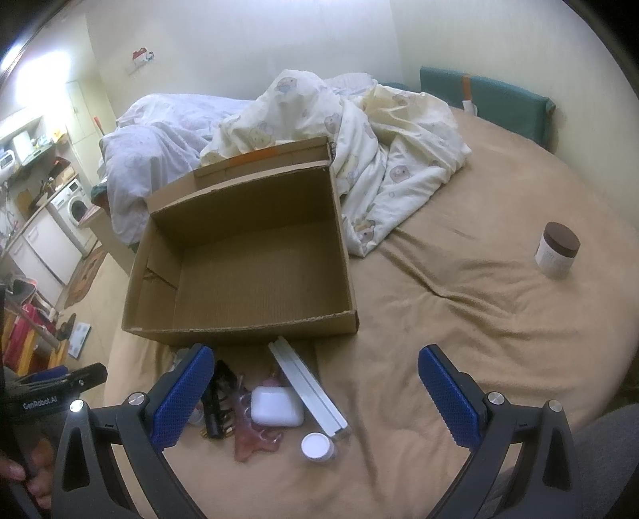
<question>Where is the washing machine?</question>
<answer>It is next to the white cabinets in the kitchen area on the left.</answer>
<question>Estimate the camera's range to the crumpled bear-print duvet at (383,160). Report lengths in centimeters.</question>
<answer>Approx. 43.8 centimeters.</answer>
<question>Figure out whether the point at (191,218) or the tan sheet at (459,319) is nearer the camera.</question>
<answer>The tan sheet at (459,319).</answer>
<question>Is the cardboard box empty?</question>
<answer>Yes, it looks empty.</answer>
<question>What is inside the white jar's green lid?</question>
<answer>The lid on the white jar is brown, not green, and the jar is closed so its inside can't be seen.</answer>
